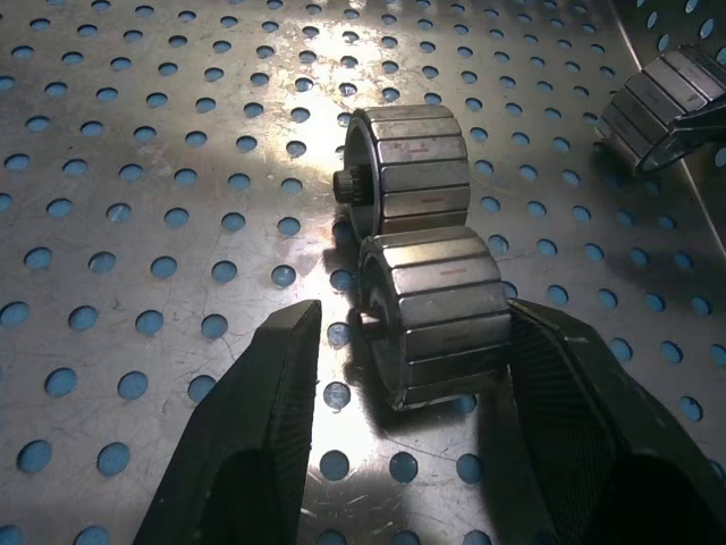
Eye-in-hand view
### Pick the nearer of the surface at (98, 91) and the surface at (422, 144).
the surface at (422, 144)

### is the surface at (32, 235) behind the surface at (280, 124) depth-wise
no

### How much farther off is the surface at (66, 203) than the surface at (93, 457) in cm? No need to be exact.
3 cm

